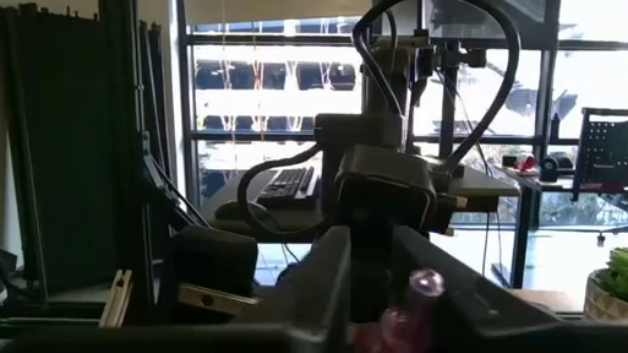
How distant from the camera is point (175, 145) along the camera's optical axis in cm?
347.5

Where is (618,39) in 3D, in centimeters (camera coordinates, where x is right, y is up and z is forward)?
(257.6, 115.5, 316.8)

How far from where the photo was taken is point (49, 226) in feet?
8.423

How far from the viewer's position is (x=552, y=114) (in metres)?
3.351

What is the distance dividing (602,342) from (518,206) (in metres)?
2.771

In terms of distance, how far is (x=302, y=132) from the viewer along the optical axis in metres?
3.536

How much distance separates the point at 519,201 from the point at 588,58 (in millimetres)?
1778

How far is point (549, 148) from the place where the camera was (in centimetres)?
340.6

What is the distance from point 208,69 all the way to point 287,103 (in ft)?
2.433

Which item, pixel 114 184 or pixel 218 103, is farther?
pixel 218 103

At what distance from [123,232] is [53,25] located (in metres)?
2.680

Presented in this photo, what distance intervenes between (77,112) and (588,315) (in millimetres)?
2923

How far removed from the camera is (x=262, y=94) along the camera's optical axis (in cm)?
351.7

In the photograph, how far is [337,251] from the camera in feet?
0.285

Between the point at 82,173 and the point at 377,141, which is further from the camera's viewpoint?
the point at 82,173

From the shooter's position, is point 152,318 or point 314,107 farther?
point 314,107

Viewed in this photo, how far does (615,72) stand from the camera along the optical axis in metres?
3.218

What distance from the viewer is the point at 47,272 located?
2.562m

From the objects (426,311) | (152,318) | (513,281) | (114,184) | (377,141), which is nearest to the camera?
(426,311)

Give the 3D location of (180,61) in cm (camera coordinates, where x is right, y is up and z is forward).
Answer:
(-114.1, 98.6, 348.2)

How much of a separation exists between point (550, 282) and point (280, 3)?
285.3cm

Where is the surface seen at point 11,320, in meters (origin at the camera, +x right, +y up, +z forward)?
(-0.442, -0.211, 0.607)

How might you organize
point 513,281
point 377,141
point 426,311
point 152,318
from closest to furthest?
point 426,311
point 377,141
point 152,318
point 513,281
